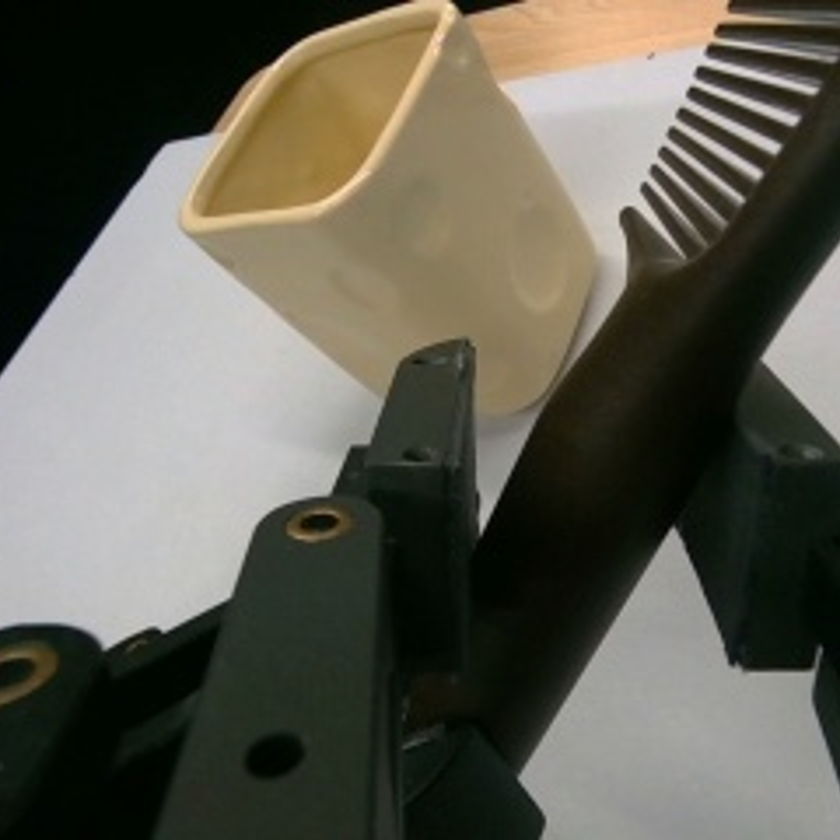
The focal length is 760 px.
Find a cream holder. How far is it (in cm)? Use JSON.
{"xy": [379, 208], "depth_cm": 19.2}
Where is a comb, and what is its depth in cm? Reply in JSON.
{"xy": [824, 78], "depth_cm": 7.7}
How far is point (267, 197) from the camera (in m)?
0.25
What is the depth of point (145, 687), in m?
0.07
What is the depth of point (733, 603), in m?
0.09
